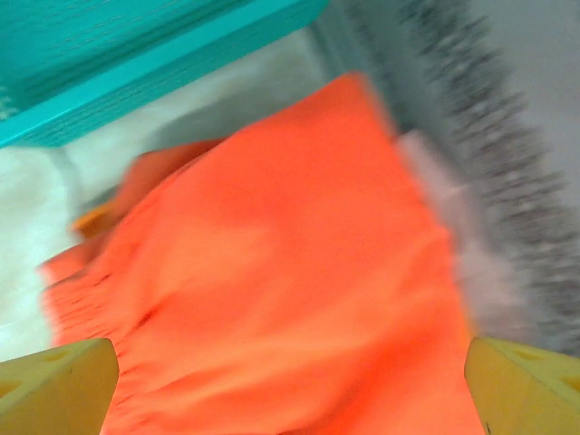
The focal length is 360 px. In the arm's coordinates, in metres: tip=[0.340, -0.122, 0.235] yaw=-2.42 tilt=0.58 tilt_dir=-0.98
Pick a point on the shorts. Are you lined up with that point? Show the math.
Shorts: pixel (290, 263)
Going straight down, the gripper lands at: (274, 308)
Error right in the picture ≈ 0.009 m
Error up in the picture ≈ 0.025 m
Picture right, in the arm's axes = (cos(yaw), sin(yaw)) = (cos(-2.42), sin(-2.42)) = (-0.751, -0.661)
Picture up, in the arm's axes = (-sin(yaw), cos(yaw)) = (0.661, -0.751)
Move = error right × picture right + error up × picture up = 0.009 × (-0.751, -0.661) + 0.025 × (0.661, -0.751) = (0.010, -0.025) m
New position = tip + move = (0.340, -0.122) + (0.010, -0.025) = (0.350, -0.147) m
Length of the move = √(0.010² + (-0.025)²) = 0.027 m
Lined up (within 0.02 m)? 0.027 ≥ 0.02, so no
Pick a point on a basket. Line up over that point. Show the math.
Basket: pixel (137, 46)
Going straight down, the gripper lands at: (274, 308)
Error right in the picture ≈ -0.121 m
Error up in the picture ≈ 0.224 m
Picture right, in the arm's axes = (cos(yaw), sin(yaw)) = (cos(-2.42), sin(-2.42)) = (-0.751, -0.661)
Picture up, in the arm's axes = (-sin(yaw), cos(yaw)) = (0.661, -0.751)
Move = error right × picture right + error up × picture up = -0.121 × (-0.751, -0.661) + 0.224 × (0.661, -0.751) = (0.239, -0.088) m
New position = tip + move = (0.340, -0.122) + (0.239, -0.088) = (0.579, -0.210) m
Length of the move = √(0.239² + (-0.088)²) = 0.255 m
Lined up before moving (within 0.02 m)? 0.255 ≥ 0.02, so no
